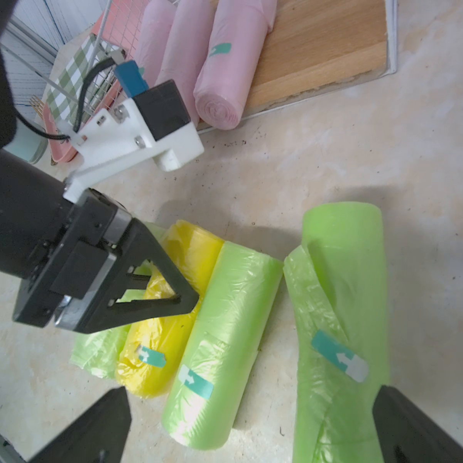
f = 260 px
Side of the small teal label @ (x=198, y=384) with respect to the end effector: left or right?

Left, that's it.

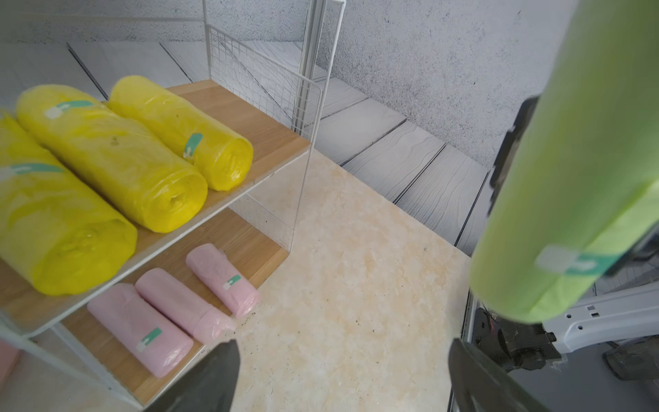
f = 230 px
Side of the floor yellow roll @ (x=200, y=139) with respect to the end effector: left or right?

Left, that's it.

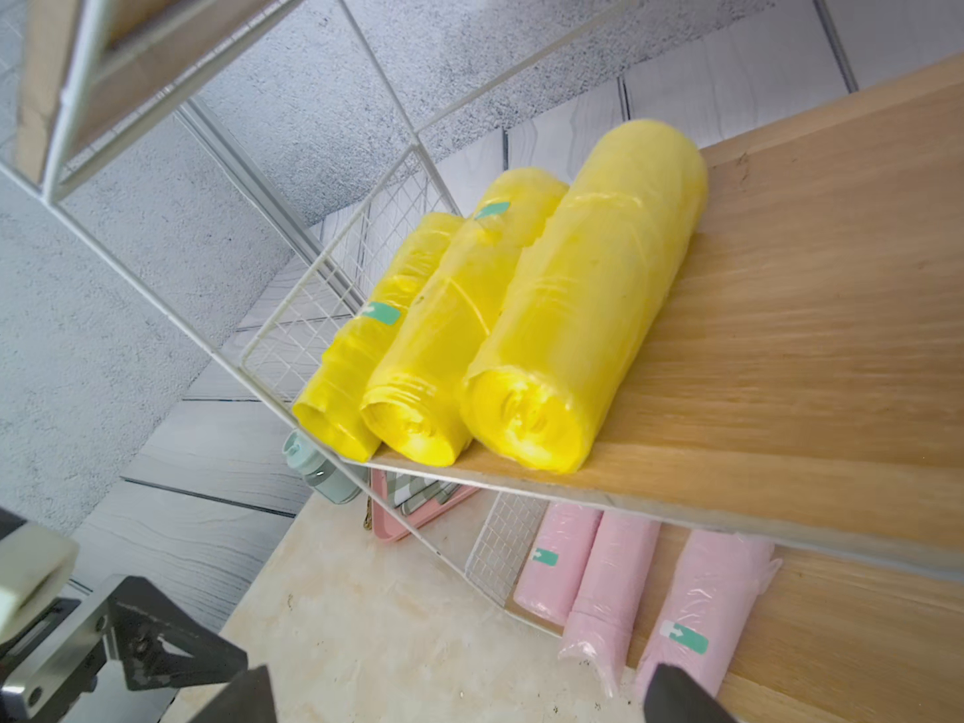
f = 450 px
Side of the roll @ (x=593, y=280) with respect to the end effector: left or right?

Right, that's it.

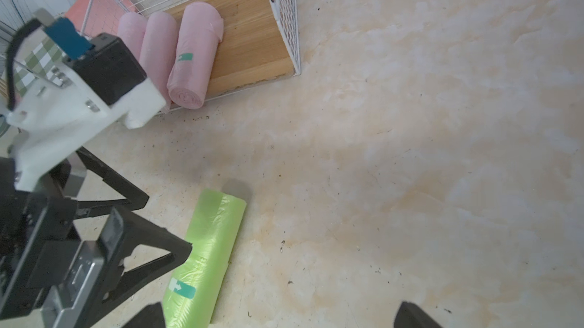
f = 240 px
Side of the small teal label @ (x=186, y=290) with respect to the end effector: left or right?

Left, that's it.

